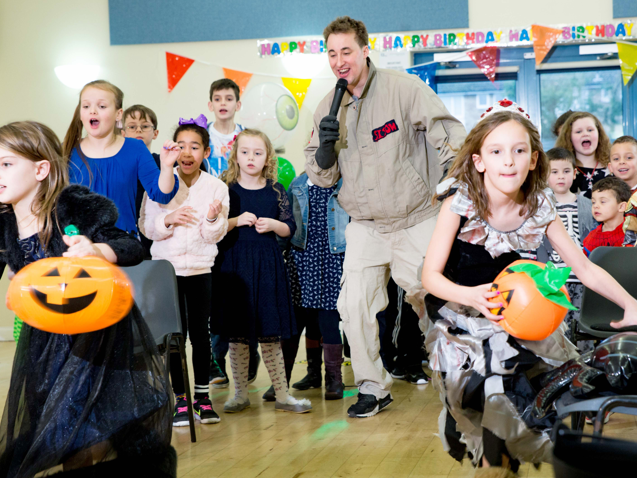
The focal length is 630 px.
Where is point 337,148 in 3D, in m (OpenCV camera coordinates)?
(0.09, -0.43, 3.02)

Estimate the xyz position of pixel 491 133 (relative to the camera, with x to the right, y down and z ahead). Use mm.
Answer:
(481, -294, 1762)

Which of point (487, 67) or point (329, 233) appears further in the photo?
point (487, 67)

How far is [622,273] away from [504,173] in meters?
1.16

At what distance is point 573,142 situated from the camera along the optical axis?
3860 mm

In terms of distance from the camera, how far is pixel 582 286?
2.83 m

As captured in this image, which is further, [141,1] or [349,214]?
[141,1]

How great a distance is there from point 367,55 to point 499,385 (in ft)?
6.05

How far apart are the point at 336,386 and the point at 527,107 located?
3.19m

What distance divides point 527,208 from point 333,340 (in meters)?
1.66

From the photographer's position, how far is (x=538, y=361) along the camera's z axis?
166 cm

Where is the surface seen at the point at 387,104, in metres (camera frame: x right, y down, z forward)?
(0.32, -0.62, 2.92)

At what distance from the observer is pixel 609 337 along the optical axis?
180cm

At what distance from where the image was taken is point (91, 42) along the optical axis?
560 cm

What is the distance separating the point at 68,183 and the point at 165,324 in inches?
36.6

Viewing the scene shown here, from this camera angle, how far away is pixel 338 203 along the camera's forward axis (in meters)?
3.29

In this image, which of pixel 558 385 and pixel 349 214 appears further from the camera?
pixel 349 214

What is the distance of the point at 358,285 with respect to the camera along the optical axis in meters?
2.92

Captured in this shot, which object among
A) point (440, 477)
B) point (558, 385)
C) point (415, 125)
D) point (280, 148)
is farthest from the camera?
point (280, 148)

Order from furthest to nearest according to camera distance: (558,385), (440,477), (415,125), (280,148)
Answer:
(280,148)
(415,125)
(440,477)
(558,385)

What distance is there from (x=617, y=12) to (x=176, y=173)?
12.7ft

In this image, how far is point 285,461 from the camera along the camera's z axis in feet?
7.66

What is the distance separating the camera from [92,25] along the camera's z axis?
18.4ft
